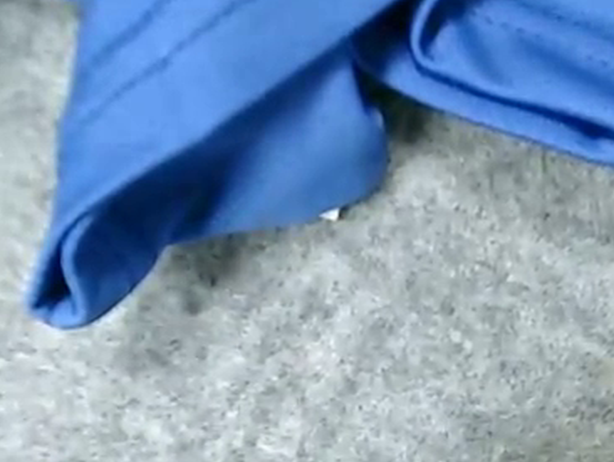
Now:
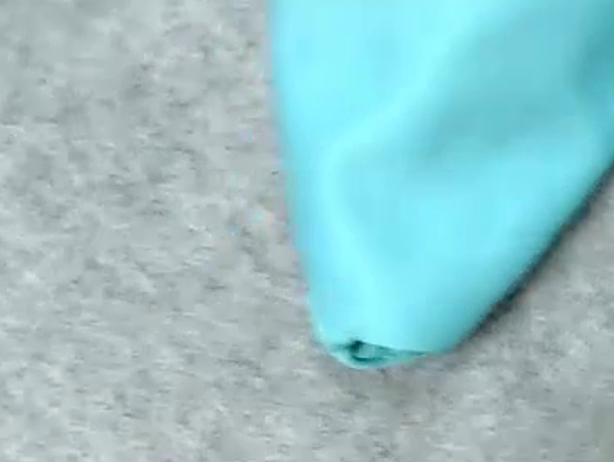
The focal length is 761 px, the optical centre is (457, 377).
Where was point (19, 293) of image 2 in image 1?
out of view
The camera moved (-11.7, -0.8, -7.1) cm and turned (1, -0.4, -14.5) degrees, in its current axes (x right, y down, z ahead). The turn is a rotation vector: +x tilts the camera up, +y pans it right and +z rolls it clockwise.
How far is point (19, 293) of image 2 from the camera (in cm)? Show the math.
In image 1: out of view, so can't triangulate
Estimated depth ≈ 21.2 cm
